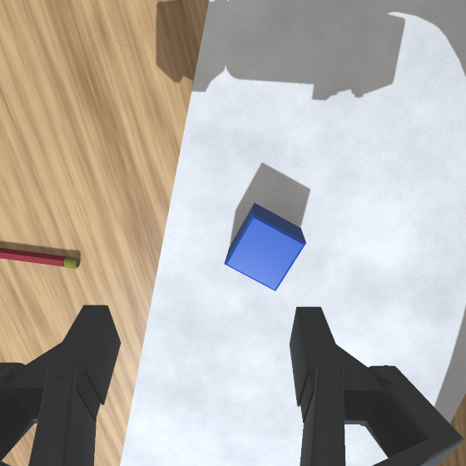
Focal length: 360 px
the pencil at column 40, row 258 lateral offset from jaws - 4.9 in left
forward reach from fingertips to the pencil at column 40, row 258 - 4.2 in
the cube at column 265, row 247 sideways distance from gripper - 1.1 in right
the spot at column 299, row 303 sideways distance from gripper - 2.2 in right
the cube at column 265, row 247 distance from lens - 8.1 in
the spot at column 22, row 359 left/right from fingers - 6.2 in left
